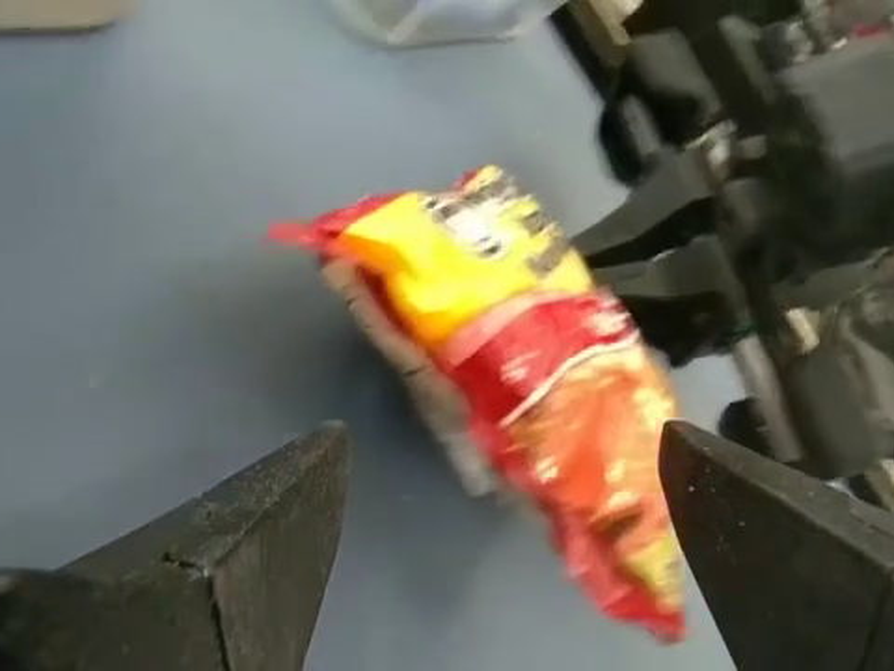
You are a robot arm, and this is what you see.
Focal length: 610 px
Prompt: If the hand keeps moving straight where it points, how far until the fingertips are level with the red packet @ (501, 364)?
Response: About 20 mm.

